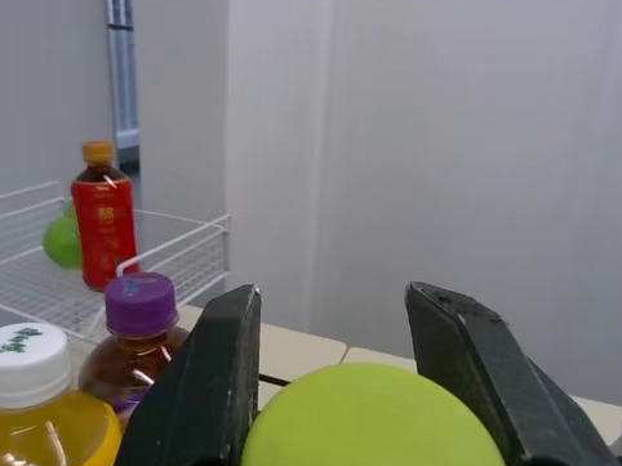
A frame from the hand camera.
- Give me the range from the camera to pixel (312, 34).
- I'd say 0.966 meters.
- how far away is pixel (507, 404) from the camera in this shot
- 0.062 meters or so.
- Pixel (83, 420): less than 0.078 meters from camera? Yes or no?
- No
